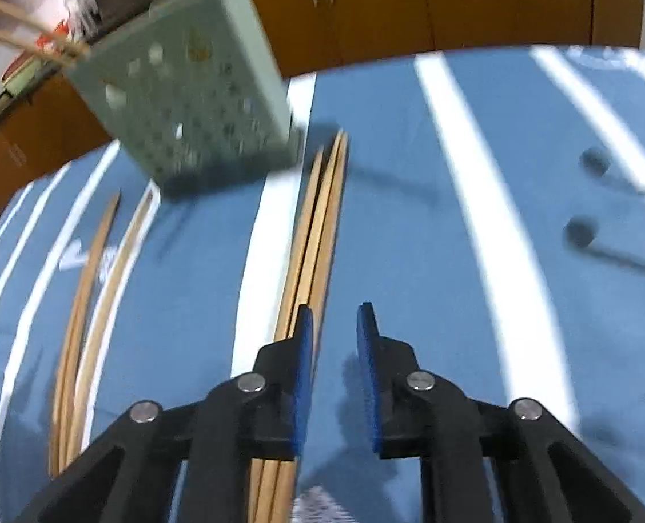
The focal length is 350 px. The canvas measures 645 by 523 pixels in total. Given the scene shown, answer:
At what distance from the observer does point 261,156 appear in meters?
0.242

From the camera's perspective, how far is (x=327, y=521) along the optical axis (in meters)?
0.119

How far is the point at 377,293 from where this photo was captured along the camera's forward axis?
0.176 metres

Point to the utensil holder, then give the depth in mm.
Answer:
(191, 86), 190 mm

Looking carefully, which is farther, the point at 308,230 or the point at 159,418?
the point at 308,230

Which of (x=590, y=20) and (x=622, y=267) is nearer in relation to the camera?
(x=622, y=267)

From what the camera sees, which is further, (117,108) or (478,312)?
(117,108)

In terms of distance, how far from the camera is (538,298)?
0.482 ft

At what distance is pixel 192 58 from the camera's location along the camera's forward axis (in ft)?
0.567

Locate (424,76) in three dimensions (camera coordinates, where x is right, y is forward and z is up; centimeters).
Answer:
(9.4, 28.2, 16.9)

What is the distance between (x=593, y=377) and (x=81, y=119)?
1.927 metres

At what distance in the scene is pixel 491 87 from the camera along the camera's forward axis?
0.822 ft

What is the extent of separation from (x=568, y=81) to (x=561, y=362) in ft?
0.865

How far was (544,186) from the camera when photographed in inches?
7.12

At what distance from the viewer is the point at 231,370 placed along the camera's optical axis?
0.173 m

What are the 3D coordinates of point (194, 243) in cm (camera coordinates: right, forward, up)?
(-9.1, 23.7, 1.2)

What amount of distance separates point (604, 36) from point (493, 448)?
186.2 cm

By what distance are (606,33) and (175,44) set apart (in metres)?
1.831
